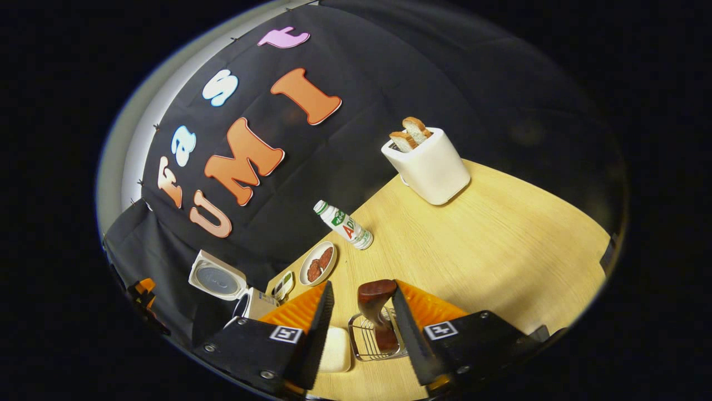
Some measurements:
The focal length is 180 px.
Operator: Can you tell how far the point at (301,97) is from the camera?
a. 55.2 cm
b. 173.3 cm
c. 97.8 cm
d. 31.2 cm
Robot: a. 55.2 cm
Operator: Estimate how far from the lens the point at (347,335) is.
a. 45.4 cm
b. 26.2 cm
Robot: b. 26.2 cm
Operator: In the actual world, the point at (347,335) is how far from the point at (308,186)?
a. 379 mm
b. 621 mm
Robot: b. 621 mm
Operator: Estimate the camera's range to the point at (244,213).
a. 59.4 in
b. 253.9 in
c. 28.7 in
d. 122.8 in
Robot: c. 28.7 in
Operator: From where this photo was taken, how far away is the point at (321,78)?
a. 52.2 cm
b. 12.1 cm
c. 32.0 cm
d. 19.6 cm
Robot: a. 52.2 cm
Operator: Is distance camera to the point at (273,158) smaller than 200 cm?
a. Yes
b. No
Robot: a. Yes
